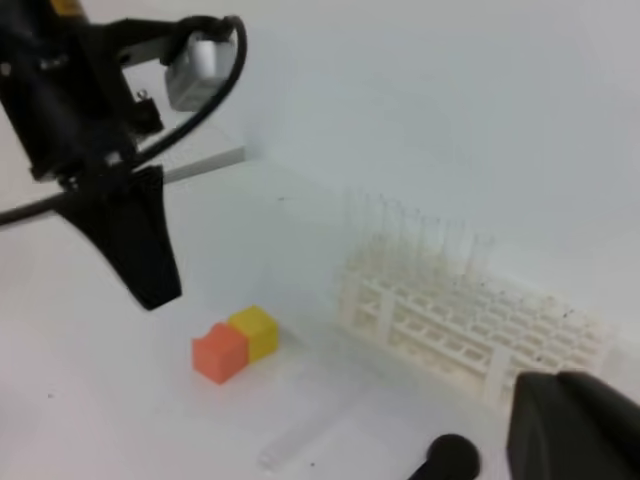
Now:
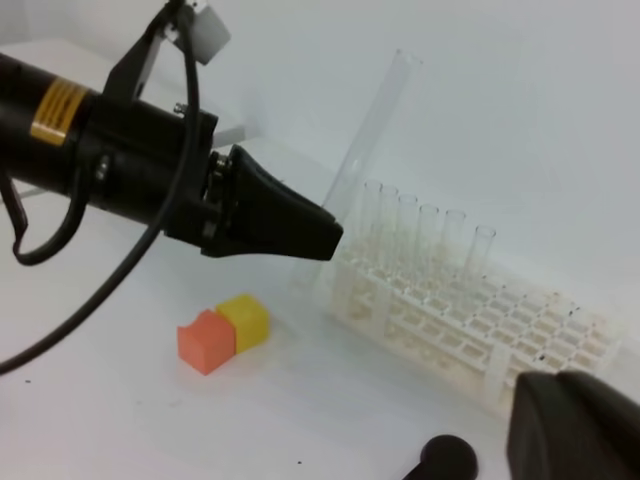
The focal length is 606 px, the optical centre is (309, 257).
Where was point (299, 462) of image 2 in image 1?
[312, 464]
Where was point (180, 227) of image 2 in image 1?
moved
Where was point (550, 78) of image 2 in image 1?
[538, 95]
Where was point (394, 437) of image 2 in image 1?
[402, 438]
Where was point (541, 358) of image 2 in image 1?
[538, 359]
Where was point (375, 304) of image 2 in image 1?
[379, 312]
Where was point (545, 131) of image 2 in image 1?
[535, 145]
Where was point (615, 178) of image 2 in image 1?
[603, 187]
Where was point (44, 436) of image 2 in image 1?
[70, 445]
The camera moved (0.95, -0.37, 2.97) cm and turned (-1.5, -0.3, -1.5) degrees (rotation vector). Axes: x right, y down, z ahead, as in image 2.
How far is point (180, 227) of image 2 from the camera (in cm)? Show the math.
Same point in image 1: it moved, so can't triangulate
Depth ~ 33.5 cm
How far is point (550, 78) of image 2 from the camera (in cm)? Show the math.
Same point in image 1: (538, 95)
Lens distortion: small
Without the rotation = (538, 95) rotated by (1.5, 0.3, 1.5) degrees = (548, 84)
Disparity in y = 84 - 78 = 6 px, too small to triangulate
Depth ~ 61.3 cm
